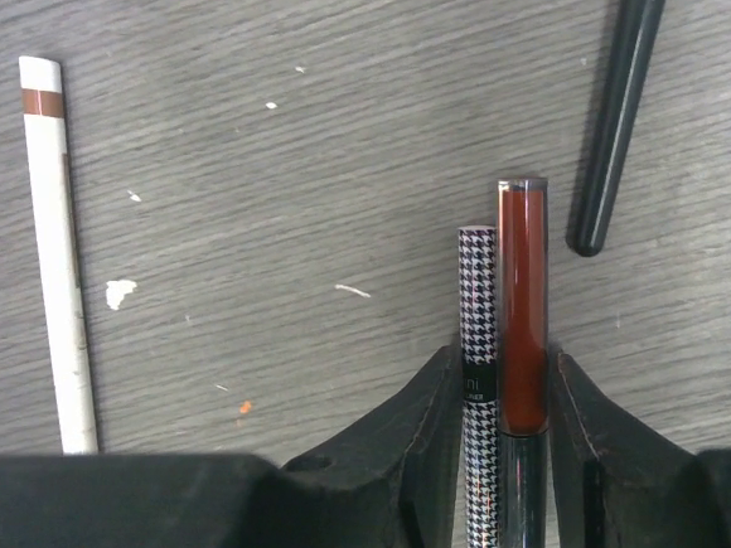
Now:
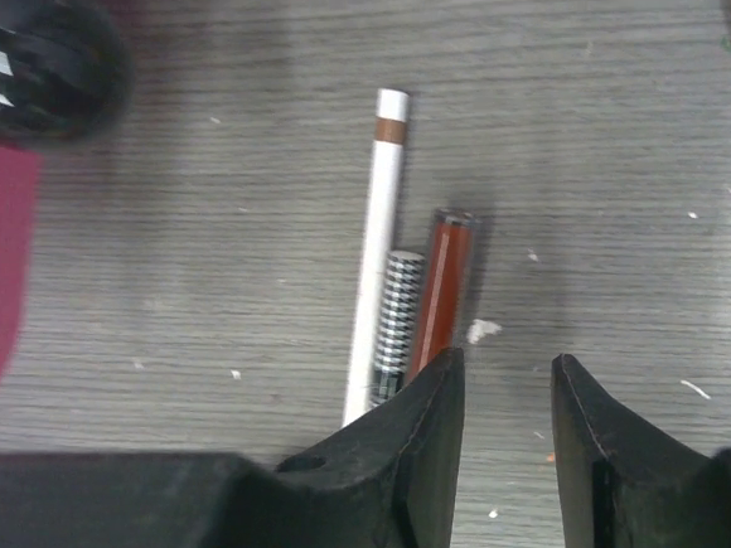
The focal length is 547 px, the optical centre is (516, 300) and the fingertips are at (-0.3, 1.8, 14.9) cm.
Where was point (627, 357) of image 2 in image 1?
[271, 276]
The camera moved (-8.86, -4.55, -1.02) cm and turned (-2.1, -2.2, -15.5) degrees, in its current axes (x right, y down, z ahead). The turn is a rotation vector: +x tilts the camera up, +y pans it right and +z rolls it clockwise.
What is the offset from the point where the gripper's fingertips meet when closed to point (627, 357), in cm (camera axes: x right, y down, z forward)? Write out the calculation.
Match in image 1: (271, 276)
Lens distortion: small
Without the rotation = (271, 276) rotated by (2.1, 2.2, 15.5) degrees = (312, 196)
Disparity in x = 312 - 627 = -315 px
Pixels from centre = 312 - 516 = -204 px
Depth = (focal length · move right - pixels from centre · move ahead) / disparity = (547 · (-8.86) - (-204) · (-1.02)) / (-315) = (-4846.42 - 208.08) / (-315) = -5054.5 / (-315) = 16.0 cm
Right of the camera = (x - centre x) · depth / focal length = (627 - 516) · 16.0 / 547 = 3.2 cm
Down from the camera = (y - centre y) · depth / focal length = (357 - 300) · 16.0 / 547 = 1.7 cm
From the fingertips = (right, down, depth) - fingertips = (3.2, 1.7, 16.0) - (-0.3, 1.8, 14.9) = (3.5, -0.1, 1.1) cm
If I closed now, would that point be between the fingertips? maybe
